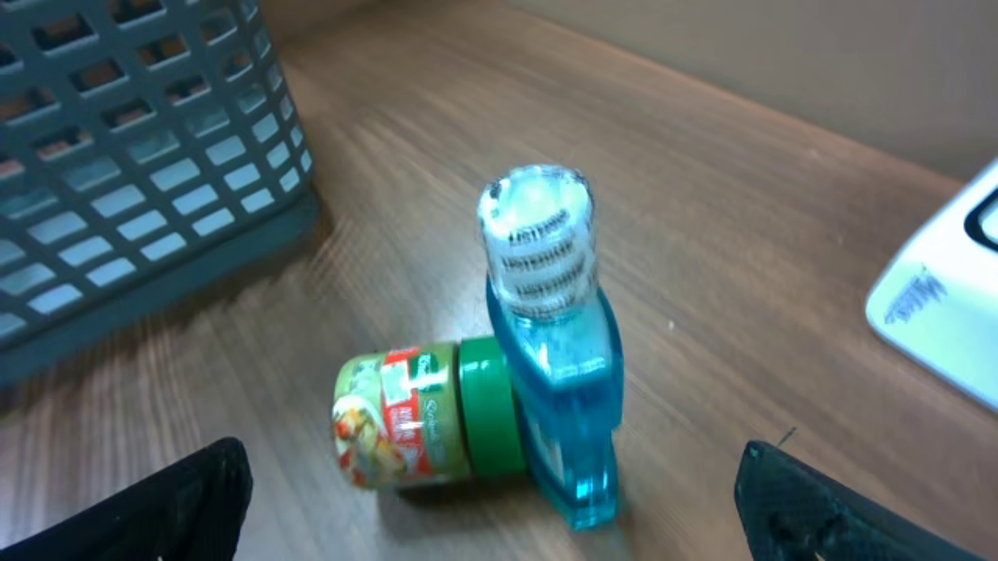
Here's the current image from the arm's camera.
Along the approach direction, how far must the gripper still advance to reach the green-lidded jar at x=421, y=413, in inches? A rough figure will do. about 4 inches
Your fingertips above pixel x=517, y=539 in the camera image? yes
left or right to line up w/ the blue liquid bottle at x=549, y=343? right
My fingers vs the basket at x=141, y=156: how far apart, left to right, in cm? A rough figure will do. 22 centimetres to the left
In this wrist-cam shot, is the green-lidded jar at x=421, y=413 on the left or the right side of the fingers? left
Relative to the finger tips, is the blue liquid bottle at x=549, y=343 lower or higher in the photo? higher
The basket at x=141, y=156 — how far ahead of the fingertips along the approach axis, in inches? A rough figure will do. about 9 inches
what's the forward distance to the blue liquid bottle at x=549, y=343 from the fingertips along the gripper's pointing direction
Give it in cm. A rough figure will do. about 6 centimetres
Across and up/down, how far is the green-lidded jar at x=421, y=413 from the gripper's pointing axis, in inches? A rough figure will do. 1 inch to the left; 3 inches down
